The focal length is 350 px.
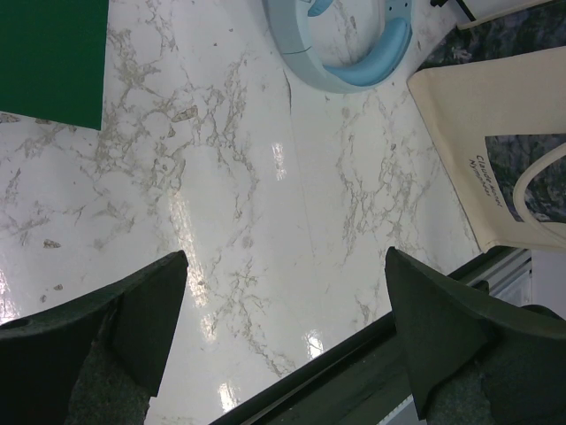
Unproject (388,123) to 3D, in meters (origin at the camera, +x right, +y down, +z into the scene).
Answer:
(0.133, -0.119, 0.456)

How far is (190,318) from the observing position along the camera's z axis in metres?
0.324

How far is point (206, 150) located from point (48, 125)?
121 millimetres

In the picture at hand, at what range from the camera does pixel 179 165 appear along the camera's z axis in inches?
12.04

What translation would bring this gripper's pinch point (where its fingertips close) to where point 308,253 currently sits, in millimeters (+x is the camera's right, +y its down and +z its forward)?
(25, 27, 248)

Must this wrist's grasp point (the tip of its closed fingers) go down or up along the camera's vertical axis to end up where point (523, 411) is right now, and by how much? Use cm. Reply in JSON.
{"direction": "down", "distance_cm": 1.8}

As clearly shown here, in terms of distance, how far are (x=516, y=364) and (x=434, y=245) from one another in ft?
1.701

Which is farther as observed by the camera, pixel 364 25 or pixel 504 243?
pixel 504 243

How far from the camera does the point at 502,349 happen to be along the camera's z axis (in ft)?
0.211

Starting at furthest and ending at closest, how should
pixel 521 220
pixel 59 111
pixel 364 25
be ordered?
pixel 521 220
pixel 364 25
pixel 59 111

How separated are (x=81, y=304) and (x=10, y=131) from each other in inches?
8.52

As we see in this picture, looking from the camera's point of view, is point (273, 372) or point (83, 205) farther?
point (273, 372)

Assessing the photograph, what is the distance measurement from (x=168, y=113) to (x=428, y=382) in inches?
10.91

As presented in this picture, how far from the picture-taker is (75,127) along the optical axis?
258mm

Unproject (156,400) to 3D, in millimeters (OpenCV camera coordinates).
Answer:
(-119, 170, 312)

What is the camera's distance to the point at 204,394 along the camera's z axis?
1.112 feet

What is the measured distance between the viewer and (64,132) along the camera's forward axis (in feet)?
0.835

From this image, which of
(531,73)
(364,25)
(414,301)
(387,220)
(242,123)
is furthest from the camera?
(387,220)

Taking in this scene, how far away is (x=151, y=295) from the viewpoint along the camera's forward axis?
0.114 metres

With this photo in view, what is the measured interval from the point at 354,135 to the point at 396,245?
0.559 ft

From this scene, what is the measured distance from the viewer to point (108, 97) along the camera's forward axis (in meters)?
0.269

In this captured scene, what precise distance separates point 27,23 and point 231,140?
16.7 centimetres

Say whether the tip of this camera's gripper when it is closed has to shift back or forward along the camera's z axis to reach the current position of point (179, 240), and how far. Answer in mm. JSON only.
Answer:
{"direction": "forward", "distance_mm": 162}

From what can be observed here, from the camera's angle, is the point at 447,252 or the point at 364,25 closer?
the point at 364,25

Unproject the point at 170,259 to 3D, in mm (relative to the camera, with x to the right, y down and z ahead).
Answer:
(-45, 18, 133)

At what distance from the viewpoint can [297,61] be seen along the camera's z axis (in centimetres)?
33.9

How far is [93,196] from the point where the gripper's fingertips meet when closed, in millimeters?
195
